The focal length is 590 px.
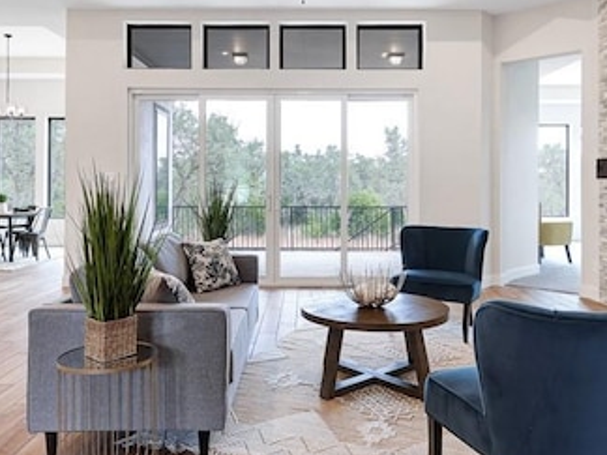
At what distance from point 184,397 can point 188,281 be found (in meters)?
1.70

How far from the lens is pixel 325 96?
6.56 meters

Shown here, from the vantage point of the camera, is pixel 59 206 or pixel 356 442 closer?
pixel 356 442

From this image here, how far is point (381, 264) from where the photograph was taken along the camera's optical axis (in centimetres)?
657

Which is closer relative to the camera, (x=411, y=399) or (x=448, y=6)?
(x=411, y=399)

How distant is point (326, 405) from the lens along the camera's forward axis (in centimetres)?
323

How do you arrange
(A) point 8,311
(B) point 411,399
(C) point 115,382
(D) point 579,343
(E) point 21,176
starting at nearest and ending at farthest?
(D) point 579,343 < (C) point 115,382 < (B) point 411,399 < (A) point 8,311 < (E) point 21,176

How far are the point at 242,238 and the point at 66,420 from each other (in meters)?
4.24

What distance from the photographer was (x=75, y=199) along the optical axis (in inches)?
249

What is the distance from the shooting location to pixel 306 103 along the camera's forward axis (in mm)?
6575

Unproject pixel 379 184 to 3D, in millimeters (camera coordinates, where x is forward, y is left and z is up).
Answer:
(6667, -850, 500)

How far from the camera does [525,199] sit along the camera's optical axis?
7.28 m

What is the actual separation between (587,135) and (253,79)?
351cm

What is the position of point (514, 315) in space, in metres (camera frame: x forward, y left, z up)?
(1.76, -0.61, -0.25)

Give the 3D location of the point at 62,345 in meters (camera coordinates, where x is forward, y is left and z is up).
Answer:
(2.46, 0.99, -0.48)

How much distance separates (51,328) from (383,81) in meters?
4.88

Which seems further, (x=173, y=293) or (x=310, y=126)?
(x=310, y=126)

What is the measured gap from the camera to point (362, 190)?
21.9 ft

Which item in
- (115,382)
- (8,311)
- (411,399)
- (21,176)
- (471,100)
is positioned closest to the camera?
(115,382)

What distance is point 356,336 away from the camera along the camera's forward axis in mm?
4532

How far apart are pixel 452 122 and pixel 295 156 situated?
1770 millimetres

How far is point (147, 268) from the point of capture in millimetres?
2427

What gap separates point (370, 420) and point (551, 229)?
6709 mm
